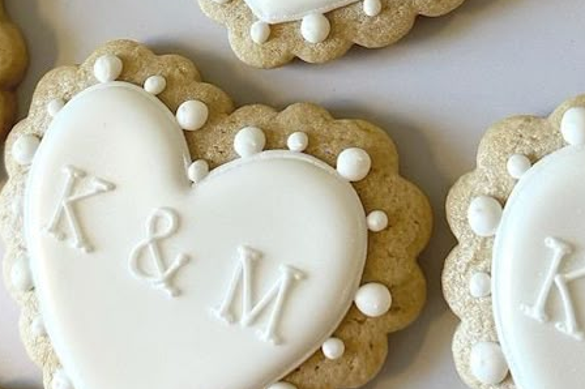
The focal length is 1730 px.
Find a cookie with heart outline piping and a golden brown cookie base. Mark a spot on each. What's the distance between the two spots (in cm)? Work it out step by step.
Cookie with heart outline piping: pixel (201, 256), depth ≈ 29.3 cm
Golden brown cookie base: pixel (221, 150), depth ≈ 30.0 cm
Gap across the image ≈ 1.7 cm
Depth gap = 30.0 - 29.3 = 0.7 cm
Straight-line distance = √(gap across the image² + depth gap²) = √(1.7² + 0.7²) = 1.8 cm
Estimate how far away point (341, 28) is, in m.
0.299
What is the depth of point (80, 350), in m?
0.296
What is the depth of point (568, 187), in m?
0.272
